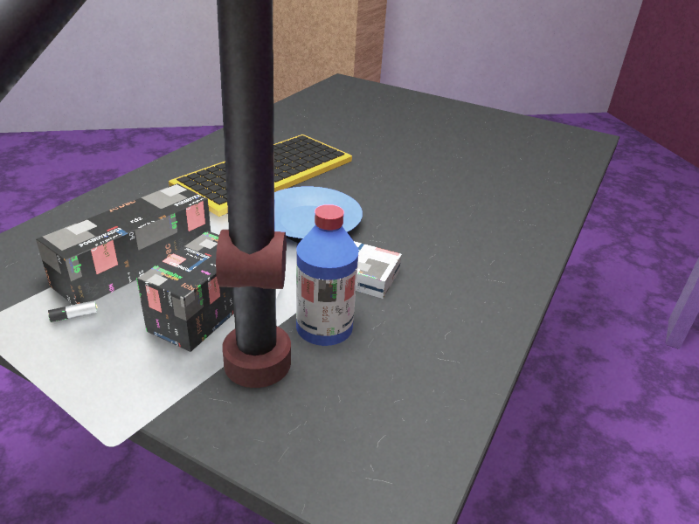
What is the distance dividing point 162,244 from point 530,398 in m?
1.27

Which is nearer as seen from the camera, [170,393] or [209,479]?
[209,479]

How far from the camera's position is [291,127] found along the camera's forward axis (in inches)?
46.84

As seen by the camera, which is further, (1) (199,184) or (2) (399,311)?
(1) (199,184)

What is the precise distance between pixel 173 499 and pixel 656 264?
77.23 inches

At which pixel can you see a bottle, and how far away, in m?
(326, 279), 0.606 m

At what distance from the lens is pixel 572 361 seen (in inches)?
71.07

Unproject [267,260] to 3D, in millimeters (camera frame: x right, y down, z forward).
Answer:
(-73, -1, 521)

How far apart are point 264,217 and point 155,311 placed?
0.21 meters

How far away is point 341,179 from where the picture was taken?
1006 mm

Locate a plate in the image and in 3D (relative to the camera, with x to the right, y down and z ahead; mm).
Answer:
(303, 206), at (-72, -87, 911)

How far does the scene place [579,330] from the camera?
6.341 feet

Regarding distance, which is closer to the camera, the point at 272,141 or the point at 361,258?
the point at 272,141

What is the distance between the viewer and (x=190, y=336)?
62.7 cm

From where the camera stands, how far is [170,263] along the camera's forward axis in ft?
2.11

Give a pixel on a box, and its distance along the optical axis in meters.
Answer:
(121, 243), 0.697 meters

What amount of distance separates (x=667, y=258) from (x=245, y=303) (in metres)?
2.25

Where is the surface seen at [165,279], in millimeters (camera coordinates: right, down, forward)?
(-196, 19, 617)

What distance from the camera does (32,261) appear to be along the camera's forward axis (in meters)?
0.76

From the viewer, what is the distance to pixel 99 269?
0.69m
